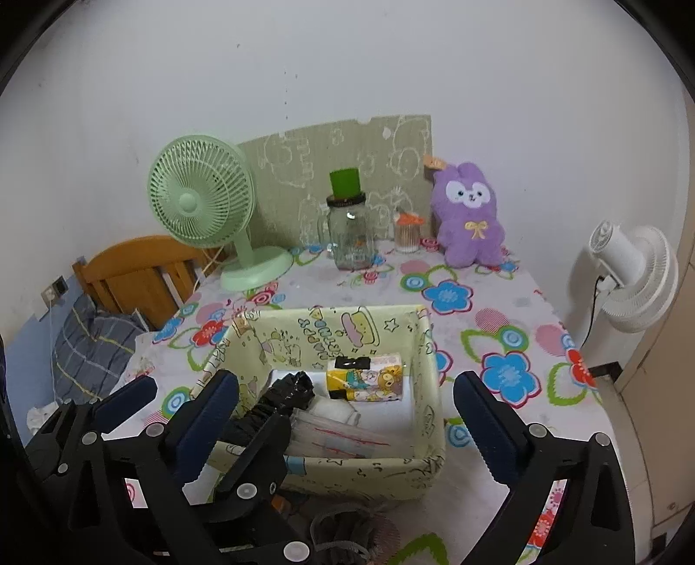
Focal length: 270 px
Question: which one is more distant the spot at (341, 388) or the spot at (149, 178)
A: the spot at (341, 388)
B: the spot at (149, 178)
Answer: B

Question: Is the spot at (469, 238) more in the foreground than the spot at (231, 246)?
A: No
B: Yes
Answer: B

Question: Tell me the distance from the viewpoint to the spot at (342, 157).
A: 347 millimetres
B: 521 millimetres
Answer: B

